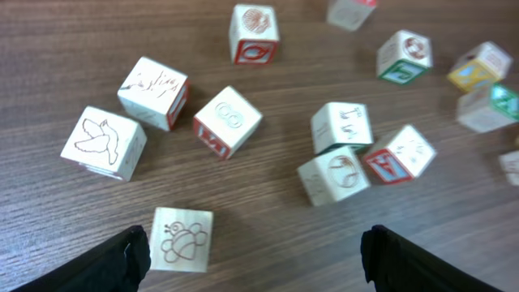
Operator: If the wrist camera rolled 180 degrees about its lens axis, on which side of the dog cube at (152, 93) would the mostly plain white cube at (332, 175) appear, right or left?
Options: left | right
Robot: left
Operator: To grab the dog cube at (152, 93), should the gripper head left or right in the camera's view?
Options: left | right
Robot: left
